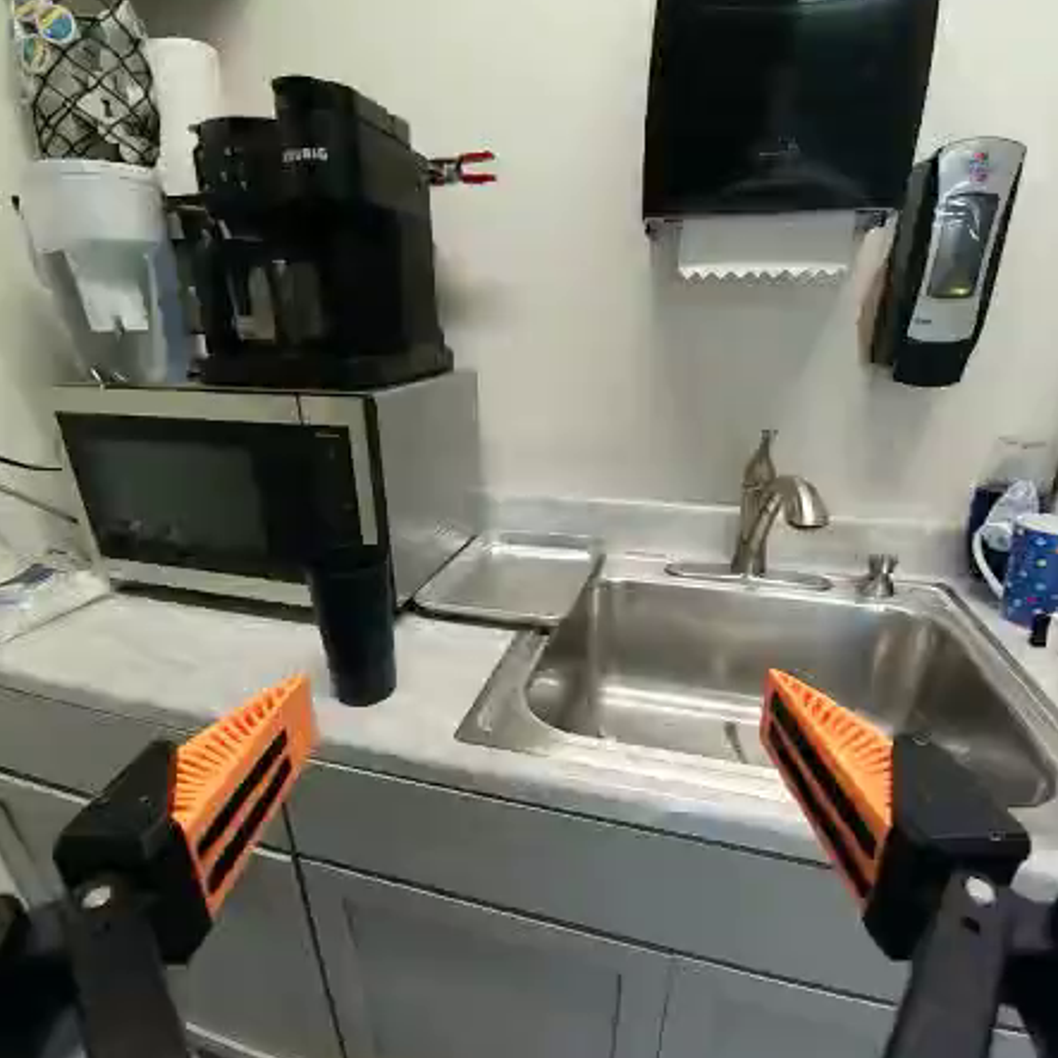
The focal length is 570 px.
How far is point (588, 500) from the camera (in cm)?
106.6
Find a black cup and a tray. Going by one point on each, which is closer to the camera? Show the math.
Black cup: at (357, 636), depth ≈ 61.1 cm
Tray: at (512, 581), depth ≈ 94.2 cm
Compare the depths: 61.1 < 94.2
Closer to the camera: black cup
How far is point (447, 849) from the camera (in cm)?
60.9
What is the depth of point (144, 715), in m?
0.664
